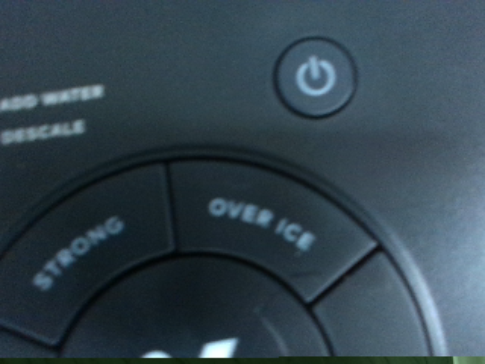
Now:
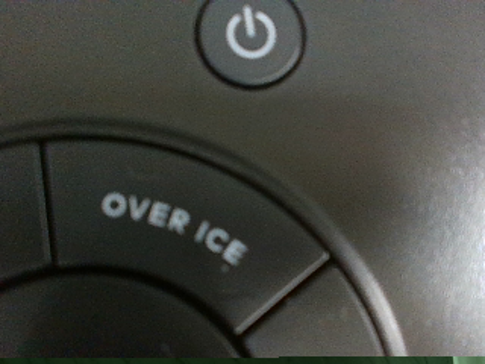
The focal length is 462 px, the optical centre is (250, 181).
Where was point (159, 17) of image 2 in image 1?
[246, 66]
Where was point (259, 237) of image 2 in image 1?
[324, 230]
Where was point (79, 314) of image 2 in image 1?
[195, 286]
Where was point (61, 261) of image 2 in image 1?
[182, 248]
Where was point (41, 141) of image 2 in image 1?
[165, 161]
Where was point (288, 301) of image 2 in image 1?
[346, 278]
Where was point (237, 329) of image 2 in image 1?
[308, 299]
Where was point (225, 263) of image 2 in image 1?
[298, 249]
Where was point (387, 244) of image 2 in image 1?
[421, 236]
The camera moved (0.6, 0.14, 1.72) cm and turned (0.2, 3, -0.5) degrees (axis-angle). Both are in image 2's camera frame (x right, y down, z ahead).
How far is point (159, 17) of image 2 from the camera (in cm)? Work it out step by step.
Same point in image 1: (246, 66)
Lens distortion: small
With the camera's turn undone = (246, 66) rotated by (-0.2, -3, 0.5) degrees = (223, 67)
Disparity in x = 223 − 159 = 64 px
Pixels from centre = 223 − 250 = -27 px
Depth = (focal length × move right − pixels from centre × move ahead) ÷ disparity = (462 × 0.6 − (-27) × 1.72) ÷ 64 = (277.2 − (-46.44)) ÷ 64 = 323.64 ÷ 64 = 5.1 cm
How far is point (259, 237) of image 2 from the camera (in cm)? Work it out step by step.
Same point in image 1: (324, 230)
Lens distortion: small
With the camera's turn undone = (324, 230) rotated by (-0.2, -3, 0.5) degrees = (299, 232)
Disparity in x = 299 − 259 = 40 px
Pixels from centre = 299 − 250 = 49 px
Depth = (focal length × move right − pixels from centre × move ahead) ÷ disparity = (462 × 0.6 − 49 × 1.72) ÷ 40 = (277.2 − 84.28) ÷ 40 = 192.92 ÷ 40 = 4.8 cm
